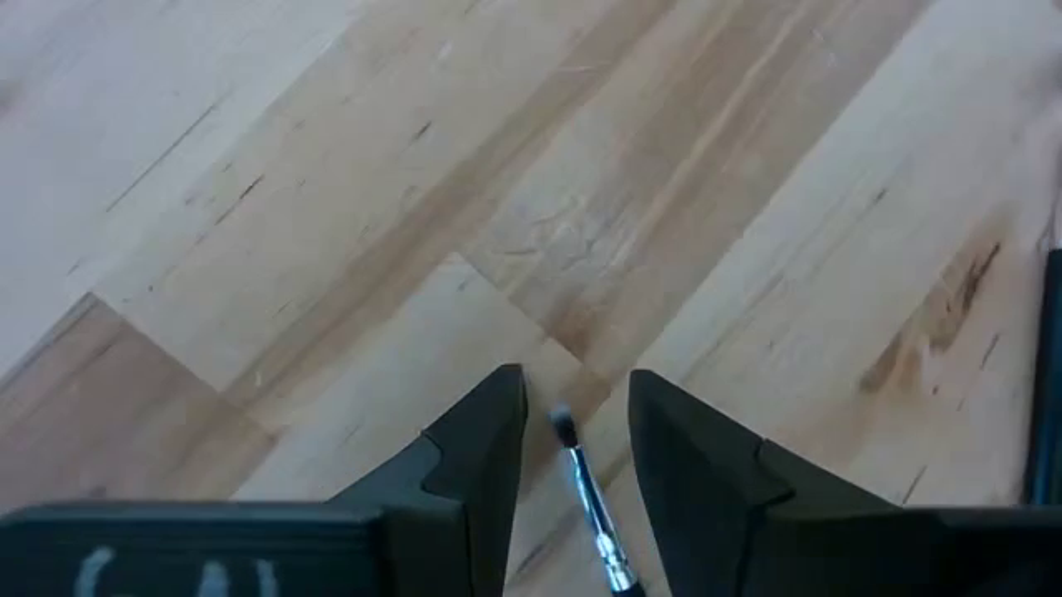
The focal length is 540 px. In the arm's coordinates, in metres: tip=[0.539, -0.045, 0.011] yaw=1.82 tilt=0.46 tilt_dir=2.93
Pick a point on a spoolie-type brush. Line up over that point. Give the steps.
Spoolie-type brush: pixel (561, 420)
Going straight down, the gripper lands at: (584, 396)
Offset right in the picture ≈ -0.006 m
Offset up in the picture ≈ -0.005 m
Picture right, in the arm's axes = (cos(yaw), sin(yaw)) = (cos(1.82), sin(1.82)) = (-0.247, 0.969)
Picture up, in the arm's axes = (-sin(yaw), cos(yaw)) = (-0.969, -0.247)
Move = offset right × picture right + offset up × picture up = -0.006 × (-0.247, 0.969) + (-0.005) × (-0.969, -0.247) = (0.006, -0.005) m
Goal = tip + move = (0.539, -0.045) + (0.006, -0.005) = (0.545, -0.050) m
Distance to move = √(0.006² + (-0.005)²) = 0.008 m
Lined up before the move (within 0.02 m)? 0.008 < 0.02, so yes
